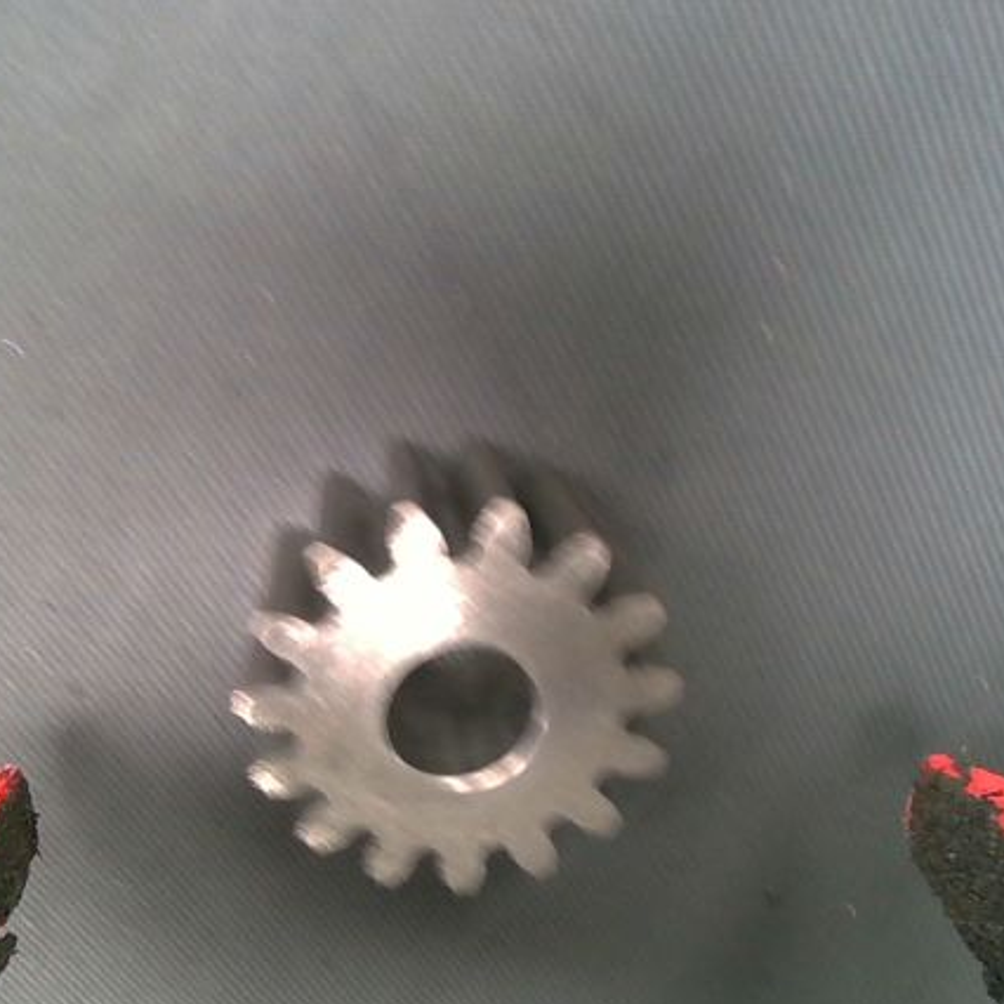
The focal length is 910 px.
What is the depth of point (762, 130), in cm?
9.4
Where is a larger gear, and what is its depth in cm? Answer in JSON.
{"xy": [439, 602], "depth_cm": 8.3}
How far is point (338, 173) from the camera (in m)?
0.093
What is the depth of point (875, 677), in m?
0.118
